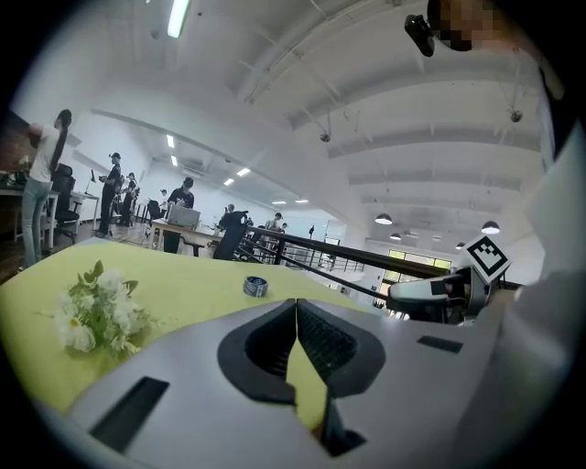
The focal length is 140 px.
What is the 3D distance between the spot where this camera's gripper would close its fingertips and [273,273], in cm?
71.8

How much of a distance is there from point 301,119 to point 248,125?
3.930 ft

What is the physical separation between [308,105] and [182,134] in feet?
7.828

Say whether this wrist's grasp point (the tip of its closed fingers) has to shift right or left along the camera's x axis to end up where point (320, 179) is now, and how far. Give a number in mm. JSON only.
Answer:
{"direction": "right", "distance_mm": 738}

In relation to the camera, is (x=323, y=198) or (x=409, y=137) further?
(x=323, y=198)

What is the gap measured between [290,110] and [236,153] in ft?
4.994

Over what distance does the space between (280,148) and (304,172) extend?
861mm

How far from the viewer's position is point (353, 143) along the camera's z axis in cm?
301.8

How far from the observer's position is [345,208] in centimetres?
487.4

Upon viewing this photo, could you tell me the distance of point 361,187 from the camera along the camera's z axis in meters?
4.628

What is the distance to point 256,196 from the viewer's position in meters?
5.633

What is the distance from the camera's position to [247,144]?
2.311 m

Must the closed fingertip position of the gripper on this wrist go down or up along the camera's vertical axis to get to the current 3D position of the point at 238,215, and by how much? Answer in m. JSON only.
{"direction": "up", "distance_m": 0.229}

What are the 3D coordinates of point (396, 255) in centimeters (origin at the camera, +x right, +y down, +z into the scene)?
(444.6, 95.1, 513.0)

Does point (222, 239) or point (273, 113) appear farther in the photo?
point (273, 113)

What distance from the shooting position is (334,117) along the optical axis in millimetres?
2395

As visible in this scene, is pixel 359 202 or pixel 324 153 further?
pixel 359 202

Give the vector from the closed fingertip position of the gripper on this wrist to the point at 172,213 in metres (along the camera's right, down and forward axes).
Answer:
(-1.583, -0.304, 1.345)

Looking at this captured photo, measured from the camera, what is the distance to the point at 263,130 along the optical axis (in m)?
2.434

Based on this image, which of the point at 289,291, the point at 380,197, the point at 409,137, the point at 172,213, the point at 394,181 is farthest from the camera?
the point at 380,197

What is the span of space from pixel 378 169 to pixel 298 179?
2.563m

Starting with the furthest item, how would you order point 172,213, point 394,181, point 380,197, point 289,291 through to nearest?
point 380,197 → point 394,181 → point 172,213 → point 289,291

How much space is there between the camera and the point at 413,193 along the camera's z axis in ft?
12.326

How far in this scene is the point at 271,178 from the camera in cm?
280.8

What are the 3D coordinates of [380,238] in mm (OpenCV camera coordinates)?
(3779, 241, 5463)

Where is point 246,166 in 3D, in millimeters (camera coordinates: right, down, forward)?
(-901, -1286, 2433)

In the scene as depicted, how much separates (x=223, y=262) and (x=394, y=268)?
0.965 meters
